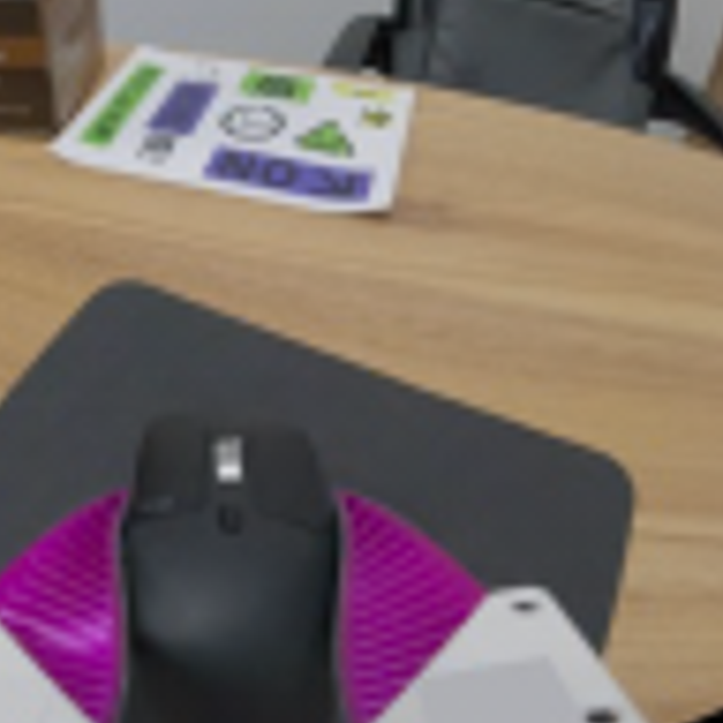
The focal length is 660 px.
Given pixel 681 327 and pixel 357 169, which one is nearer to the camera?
pixel 681 327

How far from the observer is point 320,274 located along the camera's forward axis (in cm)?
31.8

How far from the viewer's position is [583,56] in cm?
71.6

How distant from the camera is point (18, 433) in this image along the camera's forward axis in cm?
23.9

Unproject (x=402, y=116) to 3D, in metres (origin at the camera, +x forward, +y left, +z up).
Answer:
(0.406, -0.030, 0.156)

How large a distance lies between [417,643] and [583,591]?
6.48 inches

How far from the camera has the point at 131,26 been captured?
1486 millimetres

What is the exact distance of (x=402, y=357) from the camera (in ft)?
0.967

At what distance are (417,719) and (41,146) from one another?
1.237ft

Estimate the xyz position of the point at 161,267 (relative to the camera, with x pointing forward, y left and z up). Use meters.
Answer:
(0.306, 0.096, 0.045)

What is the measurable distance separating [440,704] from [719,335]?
31.8cm

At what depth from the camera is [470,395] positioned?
0.288 metres

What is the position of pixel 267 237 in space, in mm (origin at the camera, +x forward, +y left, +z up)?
(328, 47, 63)

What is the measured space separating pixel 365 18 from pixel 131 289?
0.647 meters

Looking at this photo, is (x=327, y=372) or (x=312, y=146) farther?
(x=312, y=146)

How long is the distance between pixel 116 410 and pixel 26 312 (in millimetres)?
73

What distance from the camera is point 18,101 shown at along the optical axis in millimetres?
329

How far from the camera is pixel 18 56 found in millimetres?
305

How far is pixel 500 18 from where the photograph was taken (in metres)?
0.691

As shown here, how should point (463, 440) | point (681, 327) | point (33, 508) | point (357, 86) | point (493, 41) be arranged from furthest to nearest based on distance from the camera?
point (493, 41), point (357, 86), point (681, 327), point (463, 440), point (33, 508)

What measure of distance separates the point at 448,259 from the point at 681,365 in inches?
5.42

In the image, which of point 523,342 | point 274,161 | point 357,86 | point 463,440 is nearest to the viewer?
point 463,440
